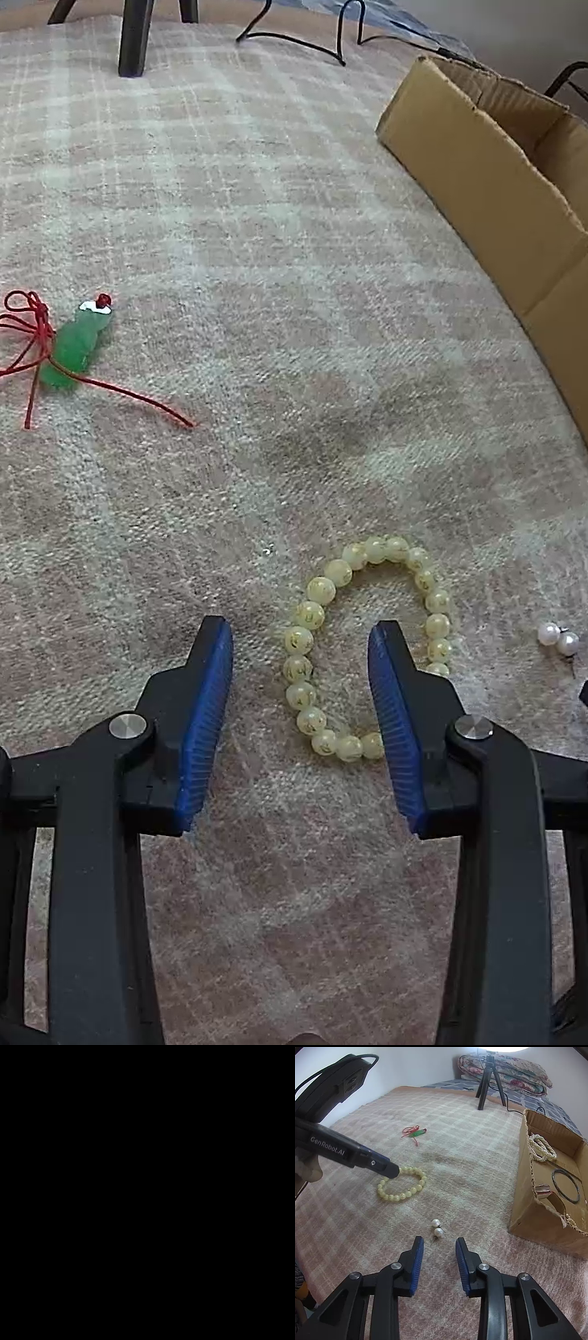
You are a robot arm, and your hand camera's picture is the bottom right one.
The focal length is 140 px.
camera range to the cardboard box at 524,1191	11.3 cm.
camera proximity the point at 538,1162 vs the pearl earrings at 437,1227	The pearl earrings at 437,1227.
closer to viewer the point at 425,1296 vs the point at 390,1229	The point at 425,1296.
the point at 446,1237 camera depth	13.5 cm.
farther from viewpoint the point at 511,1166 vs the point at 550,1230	The point at 511,1166.
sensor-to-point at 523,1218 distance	10.7 cm.
